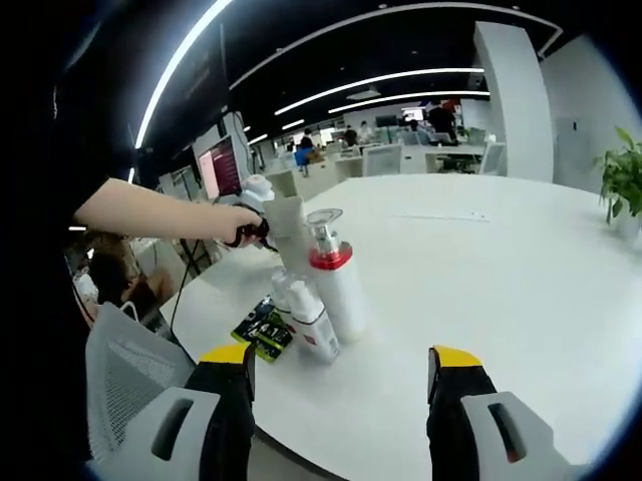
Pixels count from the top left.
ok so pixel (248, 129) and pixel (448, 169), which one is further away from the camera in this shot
Pixel (248, 129)
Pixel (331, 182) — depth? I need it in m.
2.76 m
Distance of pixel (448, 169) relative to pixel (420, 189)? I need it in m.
2.98 m
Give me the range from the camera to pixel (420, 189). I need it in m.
0.78 m
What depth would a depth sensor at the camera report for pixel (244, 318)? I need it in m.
0.34 m
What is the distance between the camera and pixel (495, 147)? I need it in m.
1.26 m
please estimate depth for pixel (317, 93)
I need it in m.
3.96 m
